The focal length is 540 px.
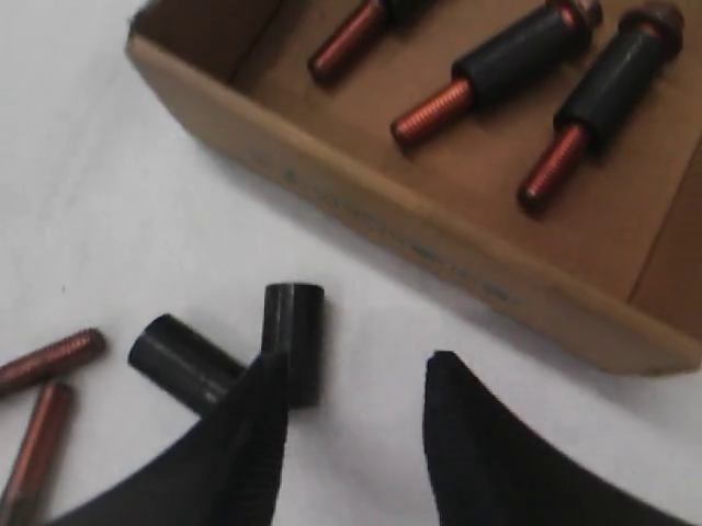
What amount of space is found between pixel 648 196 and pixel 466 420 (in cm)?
13.7

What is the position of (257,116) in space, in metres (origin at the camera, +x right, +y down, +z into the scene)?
(-0.026, -0.032, 0.140)

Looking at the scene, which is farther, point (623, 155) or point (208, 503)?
point (623, 155)

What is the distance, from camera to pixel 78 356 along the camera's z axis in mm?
162

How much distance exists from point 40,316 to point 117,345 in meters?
0.028

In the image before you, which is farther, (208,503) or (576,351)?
(576,351)

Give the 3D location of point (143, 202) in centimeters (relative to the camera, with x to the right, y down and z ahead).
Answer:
(-7.1, -1.2, 17.8)

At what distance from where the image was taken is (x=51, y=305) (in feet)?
0.563

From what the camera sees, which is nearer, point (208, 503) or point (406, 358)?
point (208, 503)

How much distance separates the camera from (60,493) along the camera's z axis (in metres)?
0.157

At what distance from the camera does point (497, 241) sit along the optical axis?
133 millimetres

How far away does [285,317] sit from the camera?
0.507ft

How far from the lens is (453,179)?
186 mm

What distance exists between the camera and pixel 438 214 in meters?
0.134

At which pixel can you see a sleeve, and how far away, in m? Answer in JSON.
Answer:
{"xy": [294, 330], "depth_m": 0.154}

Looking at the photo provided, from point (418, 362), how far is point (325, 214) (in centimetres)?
5.6

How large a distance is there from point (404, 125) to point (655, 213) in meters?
0.089

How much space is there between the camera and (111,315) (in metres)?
0.170
